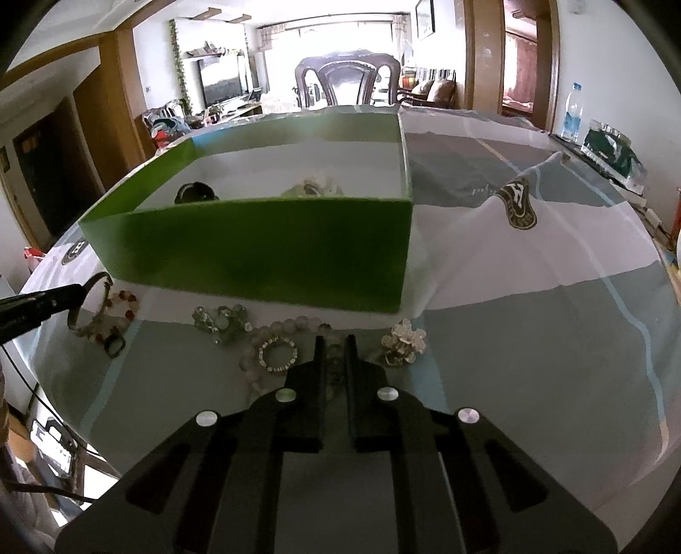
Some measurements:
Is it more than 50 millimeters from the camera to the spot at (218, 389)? yep
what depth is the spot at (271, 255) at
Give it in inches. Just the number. 5.2
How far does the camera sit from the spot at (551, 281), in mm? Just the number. 154
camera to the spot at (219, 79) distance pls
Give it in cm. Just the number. 325.3
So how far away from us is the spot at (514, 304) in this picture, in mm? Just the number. 145
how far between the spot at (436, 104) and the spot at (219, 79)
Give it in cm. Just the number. 369.6
